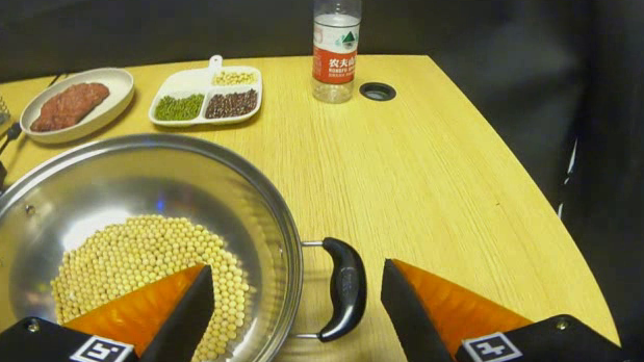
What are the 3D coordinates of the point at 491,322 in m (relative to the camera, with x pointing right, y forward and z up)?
(0.057, 0.093, -0.056)

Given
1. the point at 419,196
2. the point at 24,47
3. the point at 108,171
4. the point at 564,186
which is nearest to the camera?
the point at 108,171

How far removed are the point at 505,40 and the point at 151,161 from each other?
65.2 cm

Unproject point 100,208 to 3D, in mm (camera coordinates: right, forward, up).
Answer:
(-205, 265, -37)

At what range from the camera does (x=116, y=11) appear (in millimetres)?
456

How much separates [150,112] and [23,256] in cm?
27.9

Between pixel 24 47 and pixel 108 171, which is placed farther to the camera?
pixel 24 47

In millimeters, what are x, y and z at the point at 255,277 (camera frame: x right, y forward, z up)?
(-47, 233, -81)

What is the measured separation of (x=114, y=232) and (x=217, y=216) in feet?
0.340

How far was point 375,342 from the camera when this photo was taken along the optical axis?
21.8 cm

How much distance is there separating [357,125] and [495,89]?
1.301 ft

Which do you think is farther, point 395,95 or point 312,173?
point 395,95

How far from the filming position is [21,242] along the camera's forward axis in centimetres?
20.3

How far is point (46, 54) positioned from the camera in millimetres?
492

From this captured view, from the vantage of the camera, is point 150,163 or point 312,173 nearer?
point 150,163

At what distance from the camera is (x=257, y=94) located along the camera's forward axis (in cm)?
44.4

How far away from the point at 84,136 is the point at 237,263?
328 millimetres

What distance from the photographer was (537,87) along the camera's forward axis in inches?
23.27

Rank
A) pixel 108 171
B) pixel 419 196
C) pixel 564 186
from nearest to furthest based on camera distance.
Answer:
pixel 108 171 < pixel 419 196 < pixel 564 186

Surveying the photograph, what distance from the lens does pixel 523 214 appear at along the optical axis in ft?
0.990

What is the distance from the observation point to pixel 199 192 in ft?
0.892

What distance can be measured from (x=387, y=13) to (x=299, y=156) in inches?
14.20

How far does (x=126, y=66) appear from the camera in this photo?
548 mm
